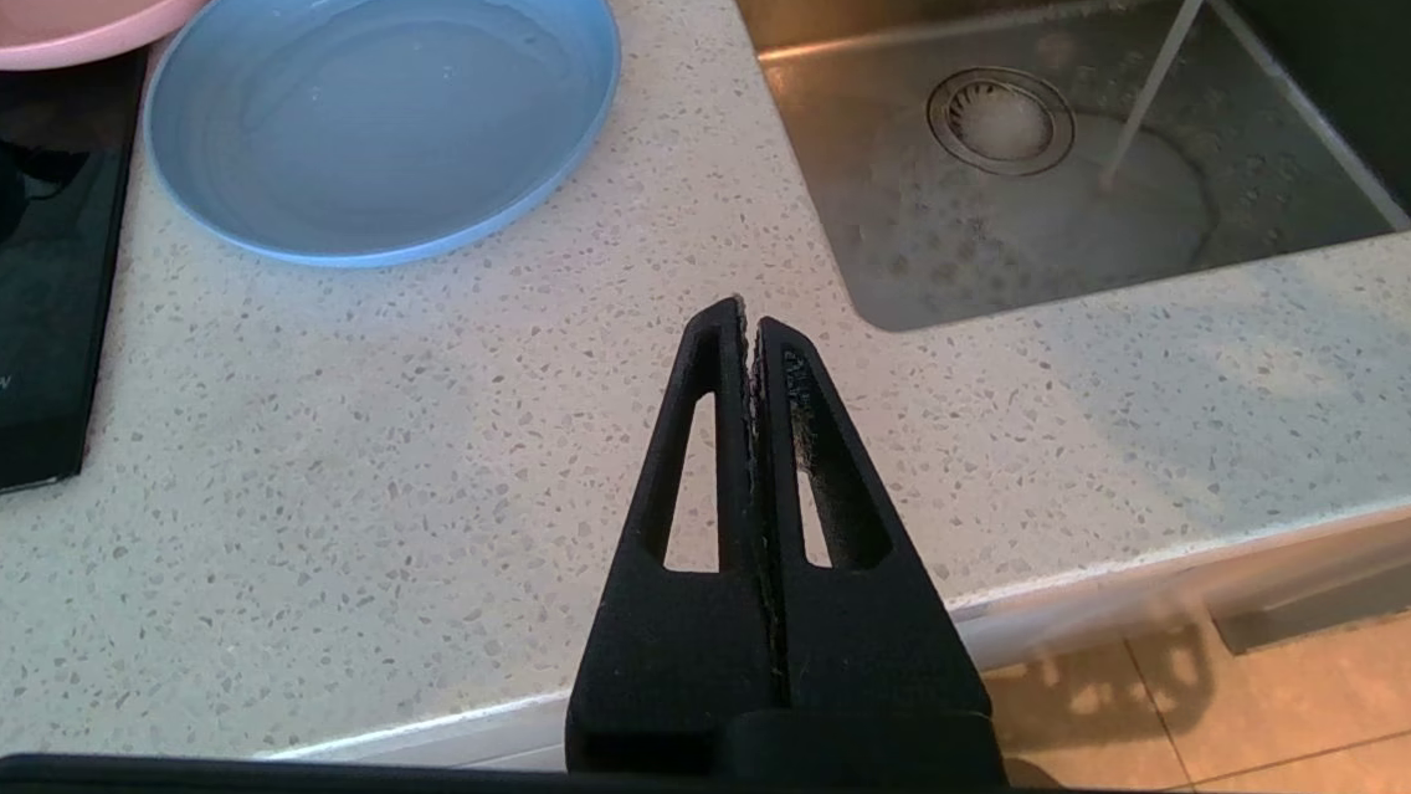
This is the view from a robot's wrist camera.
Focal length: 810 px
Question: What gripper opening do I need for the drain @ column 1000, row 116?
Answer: Approximately 11.0cm.

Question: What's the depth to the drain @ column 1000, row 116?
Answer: Its depth is about 61.6cm.

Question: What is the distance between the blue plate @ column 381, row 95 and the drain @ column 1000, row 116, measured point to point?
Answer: Close to 46.2cm.

